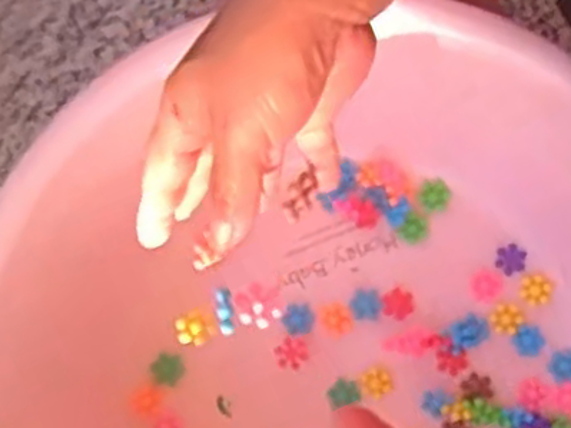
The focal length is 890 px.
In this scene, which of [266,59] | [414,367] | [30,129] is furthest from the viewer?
[30,129]

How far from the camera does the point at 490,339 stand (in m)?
0.691

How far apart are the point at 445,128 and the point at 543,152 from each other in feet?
0.272

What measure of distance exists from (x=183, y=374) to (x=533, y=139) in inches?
13.55

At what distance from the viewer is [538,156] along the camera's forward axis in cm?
72.3

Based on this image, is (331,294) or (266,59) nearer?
(266,59)

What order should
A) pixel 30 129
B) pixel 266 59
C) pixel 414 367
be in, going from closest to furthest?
pixel 266 59 < pixel 414 367 < pixel 30 129

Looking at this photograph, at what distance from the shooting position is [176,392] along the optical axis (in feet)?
2.355

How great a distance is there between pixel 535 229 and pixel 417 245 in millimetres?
99

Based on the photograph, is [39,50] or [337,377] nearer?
[337,377]

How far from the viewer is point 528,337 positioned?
693 mm

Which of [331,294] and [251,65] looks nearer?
[251,65]

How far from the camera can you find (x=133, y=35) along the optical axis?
0.801 metres

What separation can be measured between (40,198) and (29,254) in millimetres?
42

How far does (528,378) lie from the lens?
26.80 inches

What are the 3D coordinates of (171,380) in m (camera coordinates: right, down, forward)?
(-0.091, 0.134, 0.722)

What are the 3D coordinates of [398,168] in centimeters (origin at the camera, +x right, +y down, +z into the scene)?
(9.3, -3.7, 73.1)

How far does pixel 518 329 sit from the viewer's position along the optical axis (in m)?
0.695

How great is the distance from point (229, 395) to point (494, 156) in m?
0.292

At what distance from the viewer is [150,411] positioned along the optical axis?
2.321 feet

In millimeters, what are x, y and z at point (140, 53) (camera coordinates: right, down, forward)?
(-91, -102, 605)

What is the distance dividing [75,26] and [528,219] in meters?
0.420

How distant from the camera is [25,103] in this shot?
2.603ft
